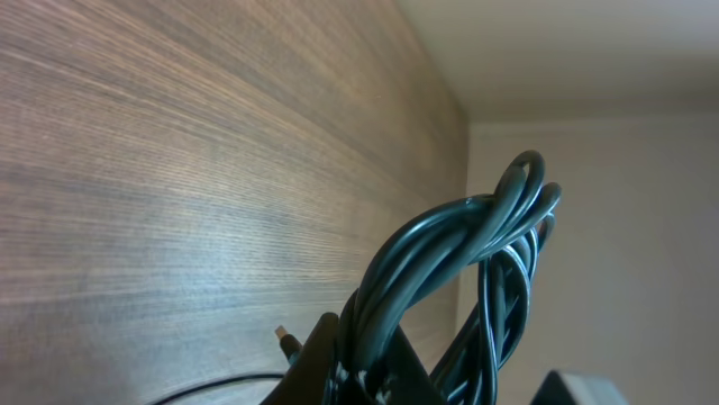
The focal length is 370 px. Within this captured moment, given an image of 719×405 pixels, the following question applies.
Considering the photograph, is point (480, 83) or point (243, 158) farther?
point (480, 83)

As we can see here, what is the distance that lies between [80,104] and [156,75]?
0.046m

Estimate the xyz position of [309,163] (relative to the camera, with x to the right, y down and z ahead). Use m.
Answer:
(-0.048, -0.038, 0.345)

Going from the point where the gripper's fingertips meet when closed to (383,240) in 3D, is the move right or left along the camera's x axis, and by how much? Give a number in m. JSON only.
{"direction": "right", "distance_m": 0.033}

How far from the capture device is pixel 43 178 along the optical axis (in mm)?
167

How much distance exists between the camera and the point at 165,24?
0.707 ft

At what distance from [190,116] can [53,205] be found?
0.092m

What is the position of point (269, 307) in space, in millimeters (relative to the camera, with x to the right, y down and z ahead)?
(-76, 87, 304)

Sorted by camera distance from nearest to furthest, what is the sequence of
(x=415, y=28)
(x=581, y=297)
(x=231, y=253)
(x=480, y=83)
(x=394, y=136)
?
1. (x=231, y=253)
2. (x=394, y=136)
3. (x=415, y=28)
4. (x=480, y=83)
5. (x=581, y=297)

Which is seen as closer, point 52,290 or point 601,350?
point 52,290

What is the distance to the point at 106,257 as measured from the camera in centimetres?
19.2

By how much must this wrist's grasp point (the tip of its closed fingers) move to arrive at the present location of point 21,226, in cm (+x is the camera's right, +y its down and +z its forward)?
(-15.0, -2.3, 6.6)

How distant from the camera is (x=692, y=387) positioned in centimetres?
68.1

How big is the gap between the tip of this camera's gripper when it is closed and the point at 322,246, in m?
0.278

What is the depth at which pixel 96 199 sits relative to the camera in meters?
0.187

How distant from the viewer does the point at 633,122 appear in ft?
2.573

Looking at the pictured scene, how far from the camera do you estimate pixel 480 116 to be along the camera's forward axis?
0.870 metres

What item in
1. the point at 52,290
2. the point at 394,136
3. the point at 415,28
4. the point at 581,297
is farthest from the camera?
the point at 581,297

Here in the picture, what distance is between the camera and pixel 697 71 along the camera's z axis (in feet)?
2.035

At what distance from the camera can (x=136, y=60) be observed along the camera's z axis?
202 mm

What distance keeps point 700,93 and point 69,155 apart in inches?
37.75

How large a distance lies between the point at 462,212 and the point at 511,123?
0.881m

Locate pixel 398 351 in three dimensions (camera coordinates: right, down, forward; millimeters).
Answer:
(7, 29, 71)

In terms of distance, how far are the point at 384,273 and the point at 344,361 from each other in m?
0.023

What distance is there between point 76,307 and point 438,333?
67.8 cm

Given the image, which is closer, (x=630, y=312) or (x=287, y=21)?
(x=287, y=21)

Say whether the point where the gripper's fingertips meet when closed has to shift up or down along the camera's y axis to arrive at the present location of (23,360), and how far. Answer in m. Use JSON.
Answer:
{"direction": "down", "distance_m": 0.037}
